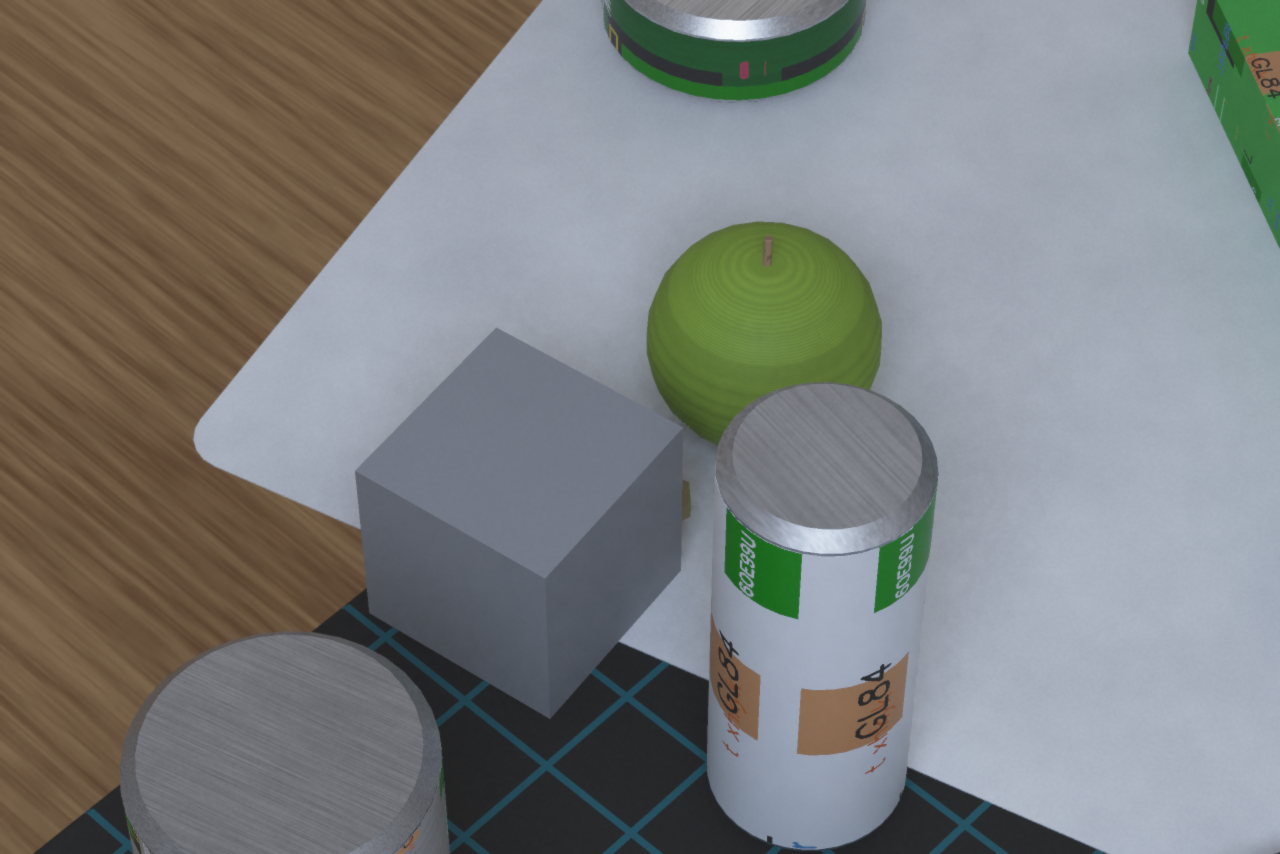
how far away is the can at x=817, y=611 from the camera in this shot About 0.794 m.
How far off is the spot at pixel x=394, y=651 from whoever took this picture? About 0.921 m.
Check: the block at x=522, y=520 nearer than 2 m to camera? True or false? True.
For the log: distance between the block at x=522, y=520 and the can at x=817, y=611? About 0.107 m.
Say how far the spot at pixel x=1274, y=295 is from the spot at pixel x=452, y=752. About 0.293 m.
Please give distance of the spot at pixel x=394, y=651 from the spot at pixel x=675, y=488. About 0.091 m.
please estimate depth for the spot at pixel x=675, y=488 About 0.907 m.
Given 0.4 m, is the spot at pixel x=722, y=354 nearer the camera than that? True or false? False.
